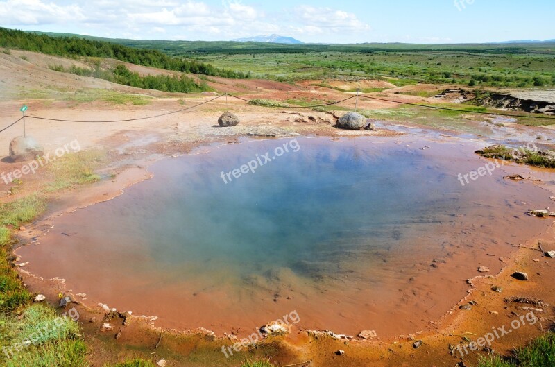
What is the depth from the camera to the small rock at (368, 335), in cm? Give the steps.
Edges: (357, 334), (376, 335)
Physical span across the line of sight ≈ 29.6 cm
Apparent span = √((376 - 357)² + (335 - 334)²) = 19 px
Focal length ≈ 350 px
Depth = focal length × physical span / apparent span = 350 × 29.6 / 19 = 545.3 cm
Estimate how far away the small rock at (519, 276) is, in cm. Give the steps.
Edges: (511, 275), (528, 278)
Physical span across the line of sight ≈ 33.4 cm
Apparent span = √((528 - 511)² + (278 - 275)²) = 17 px
Depth = focal length × physical span / apparent span = 350 × 33.4 / 17 = 687.6 cm
